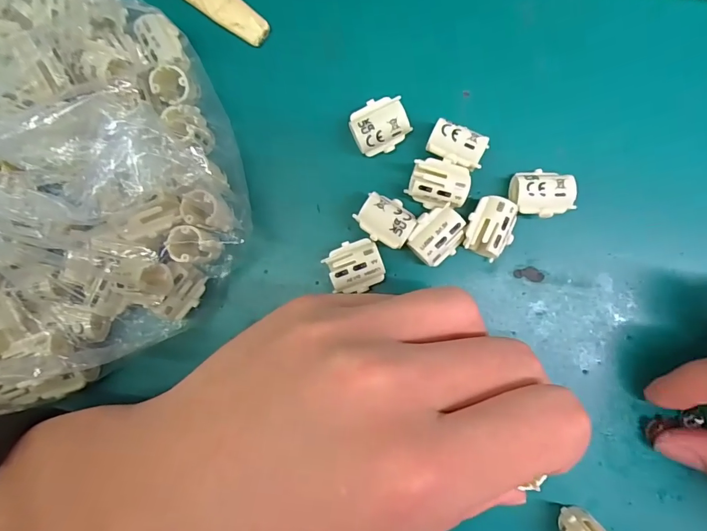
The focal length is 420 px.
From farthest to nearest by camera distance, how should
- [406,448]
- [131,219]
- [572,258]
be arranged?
[572,258]
[131,219]
[406,448]

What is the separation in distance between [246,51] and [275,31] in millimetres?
15

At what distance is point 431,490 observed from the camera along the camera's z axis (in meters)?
0.091

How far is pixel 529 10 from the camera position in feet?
0.571

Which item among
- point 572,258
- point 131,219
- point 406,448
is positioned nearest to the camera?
point 406,448

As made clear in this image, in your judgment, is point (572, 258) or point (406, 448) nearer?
point (406, 448)

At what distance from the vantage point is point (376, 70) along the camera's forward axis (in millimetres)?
182

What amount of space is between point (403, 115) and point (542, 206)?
6.5cm

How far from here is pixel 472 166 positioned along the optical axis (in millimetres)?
165

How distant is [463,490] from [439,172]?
0.110m

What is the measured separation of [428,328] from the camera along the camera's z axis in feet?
0.417

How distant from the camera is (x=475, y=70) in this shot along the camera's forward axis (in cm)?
17.6

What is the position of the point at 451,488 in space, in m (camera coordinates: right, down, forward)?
(0.022, 0.050, 0.094)

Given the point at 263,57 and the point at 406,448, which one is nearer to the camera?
the point at 406,448

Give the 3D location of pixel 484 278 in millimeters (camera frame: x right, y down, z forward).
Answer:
(54, 5, 174)

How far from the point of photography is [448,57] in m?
0.178

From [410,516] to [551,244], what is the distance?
12.5 cm

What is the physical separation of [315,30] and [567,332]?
0.547 ft

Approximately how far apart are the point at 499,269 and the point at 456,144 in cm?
5.4

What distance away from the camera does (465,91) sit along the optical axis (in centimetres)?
17.6

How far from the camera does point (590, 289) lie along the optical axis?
0.173m

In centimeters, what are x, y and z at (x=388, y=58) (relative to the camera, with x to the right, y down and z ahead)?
(1.5, -9.0, 18.2)

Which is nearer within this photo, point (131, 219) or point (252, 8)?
point (131, 219)
